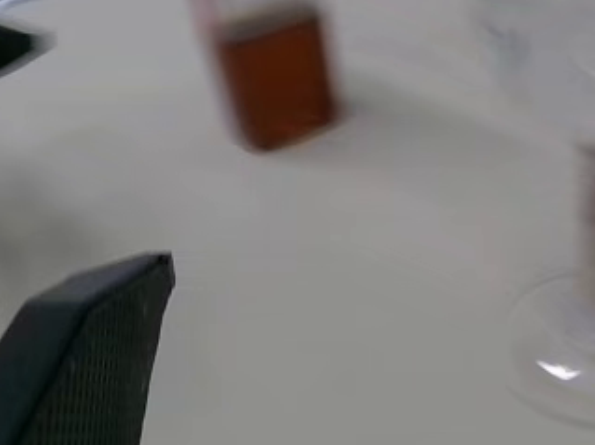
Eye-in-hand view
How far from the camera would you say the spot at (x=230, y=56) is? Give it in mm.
350

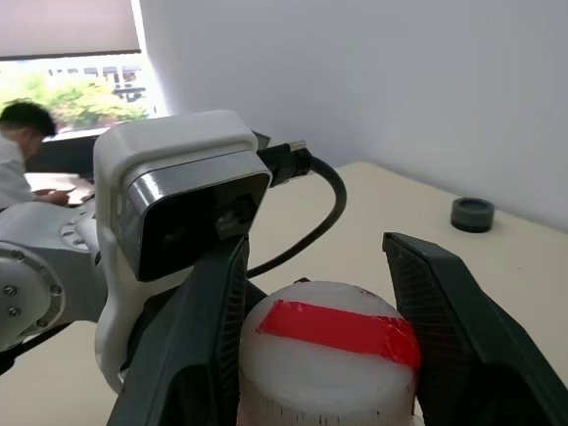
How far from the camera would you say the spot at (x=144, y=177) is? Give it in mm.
101

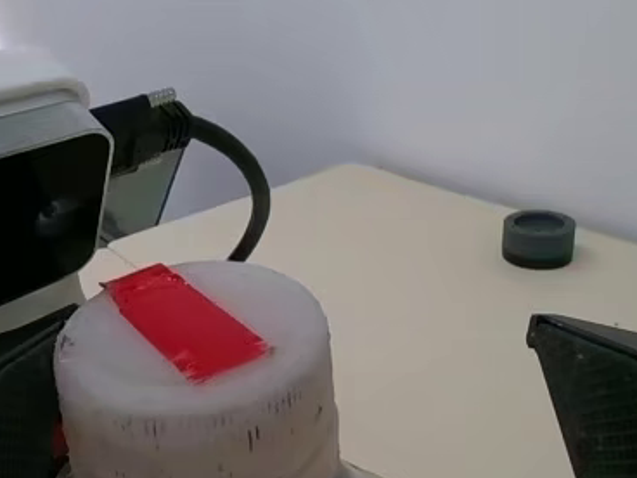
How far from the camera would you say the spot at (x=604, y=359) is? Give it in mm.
87

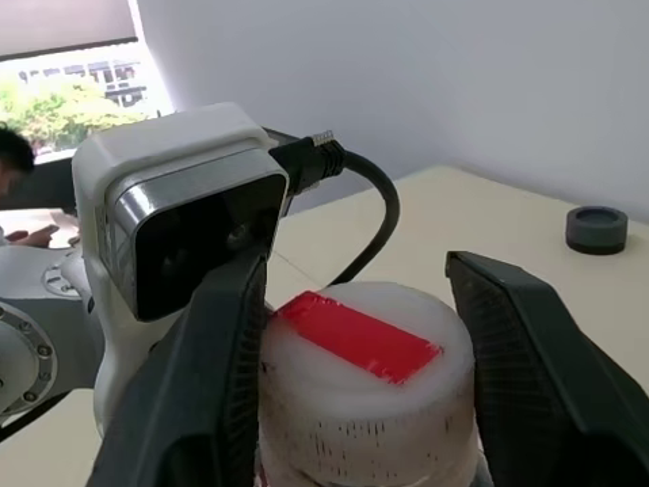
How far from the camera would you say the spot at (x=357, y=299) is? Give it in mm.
100

